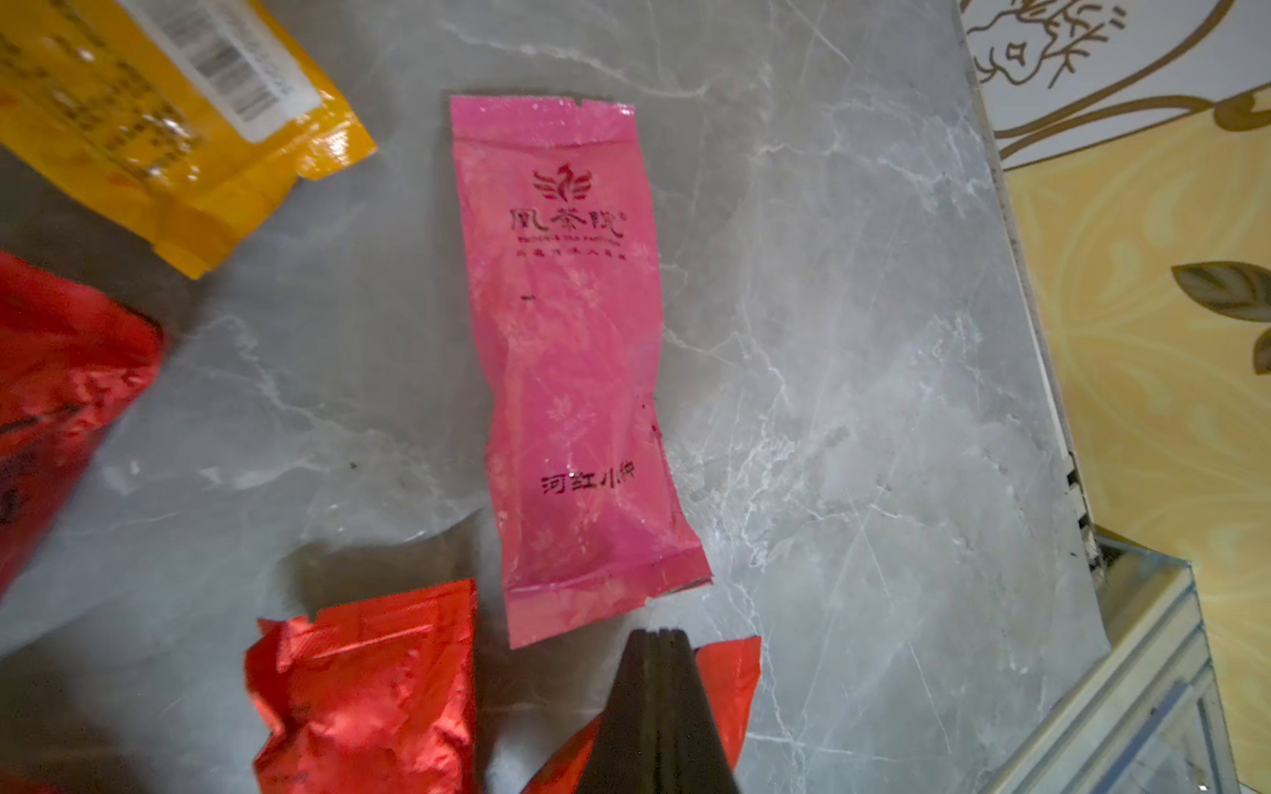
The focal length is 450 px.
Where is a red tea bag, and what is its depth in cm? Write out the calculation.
Location: (602, 547)
Edge pixels: (540, 97), (611, 616)
Size in the image = √((611 - 540)² + (616 - 97)²) = 524 px
Real size ≈ 13.4 cm
Depth = focal length × real size / size in the image = 450 × 13.4 / 524 = 11.5 cm
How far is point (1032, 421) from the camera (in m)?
0.23
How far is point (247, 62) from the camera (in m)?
0.10
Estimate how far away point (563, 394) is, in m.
0.11
